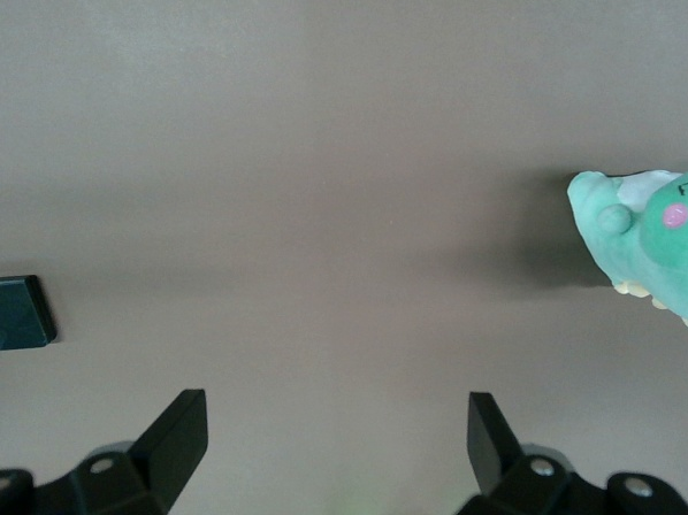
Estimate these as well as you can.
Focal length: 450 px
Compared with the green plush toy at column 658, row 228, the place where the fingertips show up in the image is lower.
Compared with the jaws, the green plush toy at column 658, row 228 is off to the right.
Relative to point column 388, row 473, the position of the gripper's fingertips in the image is higher.
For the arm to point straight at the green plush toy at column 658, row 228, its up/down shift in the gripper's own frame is 50 millimeters up.
